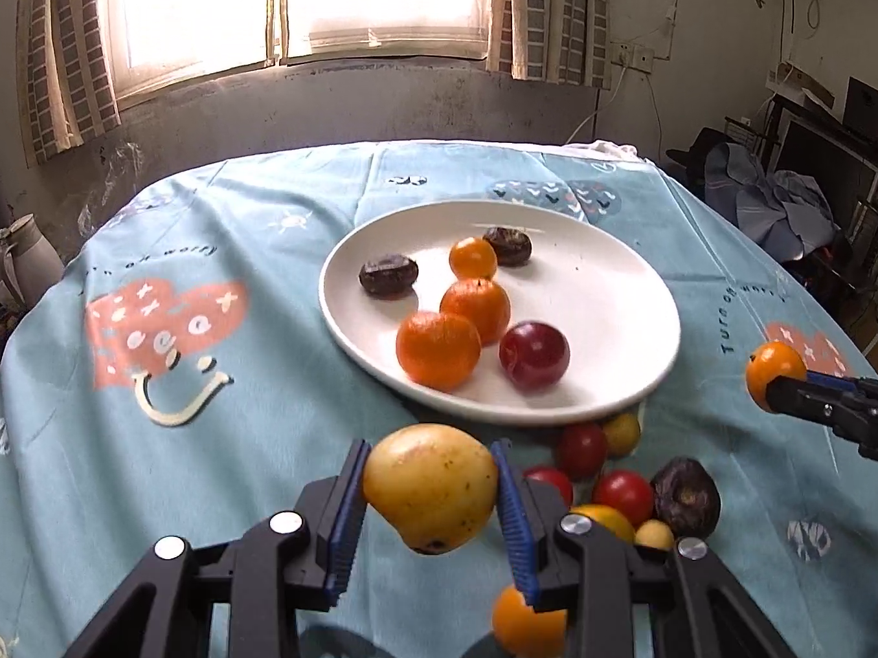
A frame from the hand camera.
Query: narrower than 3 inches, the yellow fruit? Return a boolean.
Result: true
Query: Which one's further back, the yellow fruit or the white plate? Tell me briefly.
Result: Probably the white plate.
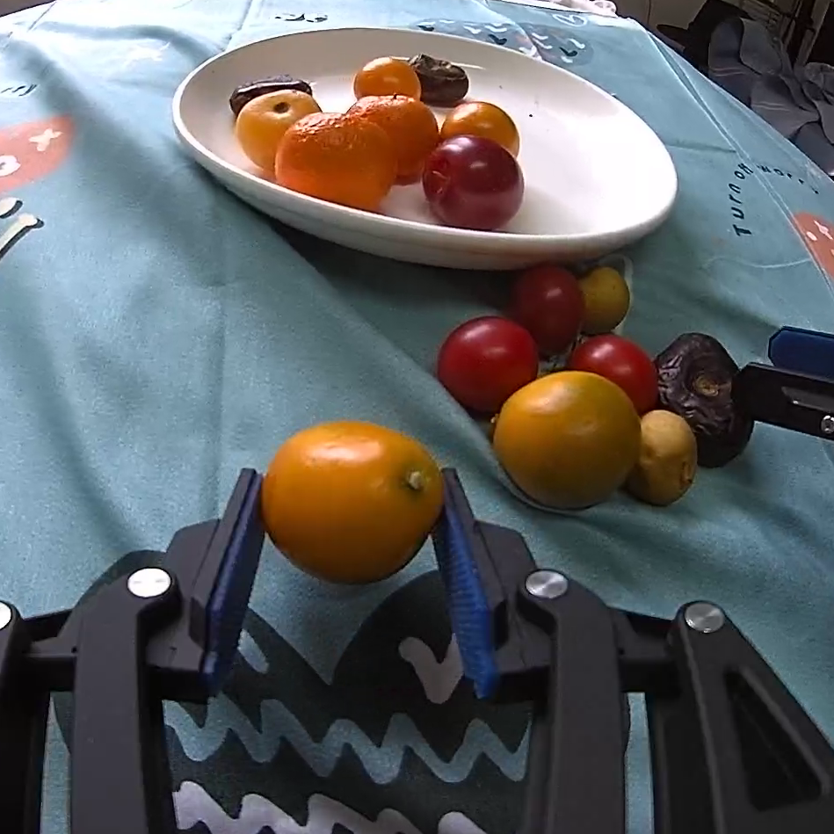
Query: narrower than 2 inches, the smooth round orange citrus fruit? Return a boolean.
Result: true
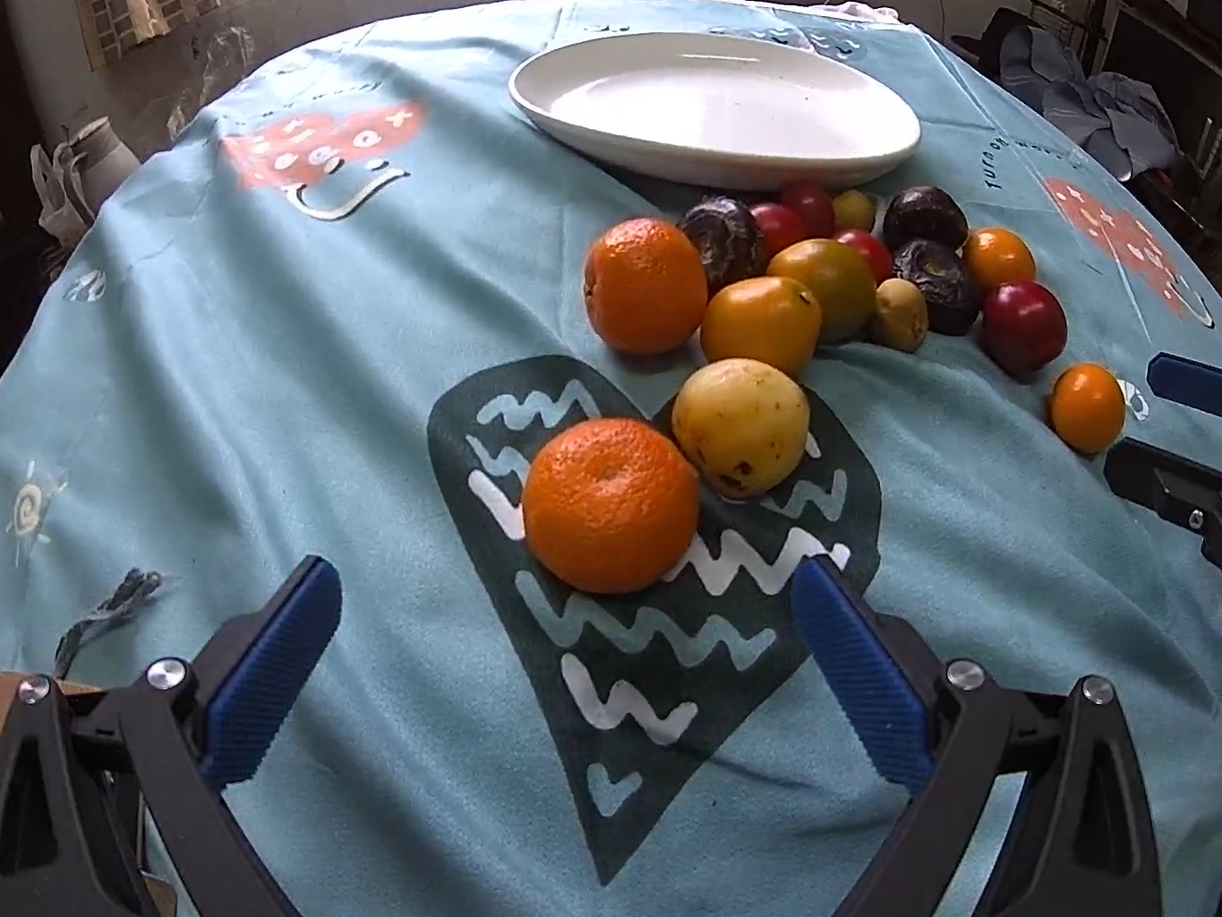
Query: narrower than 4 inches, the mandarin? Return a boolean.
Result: true
